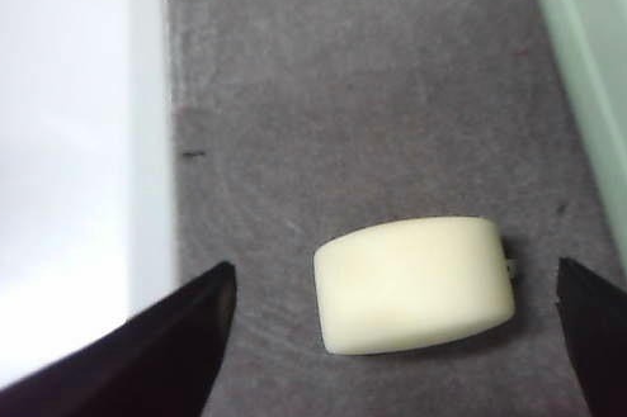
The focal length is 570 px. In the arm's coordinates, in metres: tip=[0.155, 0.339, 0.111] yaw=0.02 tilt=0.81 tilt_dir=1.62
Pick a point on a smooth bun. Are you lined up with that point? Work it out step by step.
Smooth bun: at (414, 284)
Where the gripper would land if lowered vertically: (403, 312)
Error right in the picture ≈ 0.003 m
Error up in the picture ≈ 0.008 m
Picture right, in the arm's axes = (cos(yaw), sin(yaw)) = (cos(0.02), sin(0.02)) = (1.000, 0.020)
Picture up, in the arm's axes = (-sin(yaw), cos(yaw)) = (-0.020, 1.000)
Move = error right * picture right + error up * picture up = 0.003 * (1.000, 0.020) + 0.008 * (-0.020, 1.000) = (0.003, 0.008) m
Goal = tip + move = (0.155, 0.339) + (0.003, 0.008) = (0.158, 0.347) m
Length of the move = sqrt(0.003^2 + 0.008^2) = 0.009 m
Lined up (within 0.02 m)? 0.009 < 0.02, so yes
